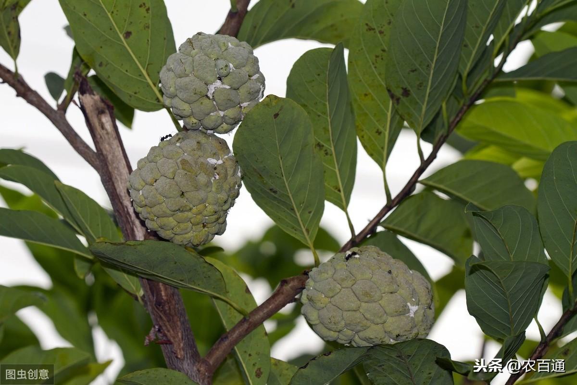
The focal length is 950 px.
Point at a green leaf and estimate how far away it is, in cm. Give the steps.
Position in the image: (328, 116)
Endpoints: (314, 49), (345, 211)
Size in pixels = √((345 - 314)² + (211 - 49)²) = 165 px
Real size ≈ 10.5 cm
Distance from the camera = focal length · real size / size in pixels = 950 · 10.5 / 165 = 60.5 cm
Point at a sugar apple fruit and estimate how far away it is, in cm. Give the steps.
Position in the image: (367, 299)
Endpoints: (303, 292), (432, 306)
Size in pixels = √((432 - 303)² + (306 - 292)²) = 130 px
Real size ≈ 7.4 cm
Distance from the camera = focal length · real size / size in pixels = 950 · 7.4 / 130 = 54.1 cm
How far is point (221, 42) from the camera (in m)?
0.557
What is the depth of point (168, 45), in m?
0.600
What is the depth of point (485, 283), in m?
0.528
